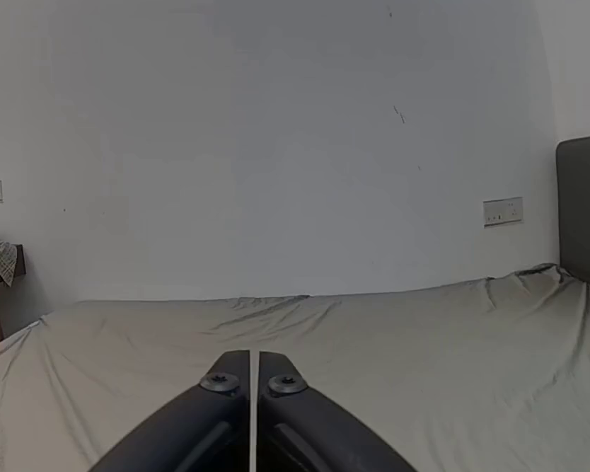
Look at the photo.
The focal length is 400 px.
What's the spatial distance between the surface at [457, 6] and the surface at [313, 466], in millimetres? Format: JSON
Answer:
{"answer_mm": 1725}
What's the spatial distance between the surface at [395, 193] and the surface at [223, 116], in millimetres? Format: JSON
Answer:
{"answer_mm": 707}
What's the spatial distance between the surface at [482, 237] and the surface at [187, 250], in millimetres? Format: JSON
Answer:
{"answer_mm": 1147}
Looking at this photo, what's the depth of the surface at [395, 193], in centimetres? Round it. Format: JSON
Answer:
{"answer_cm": 147}
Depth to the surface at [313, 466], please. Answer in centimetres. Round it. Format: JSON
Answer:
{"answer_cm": 7}
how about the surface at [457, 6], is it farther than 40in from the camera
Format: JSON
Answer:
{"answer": true}
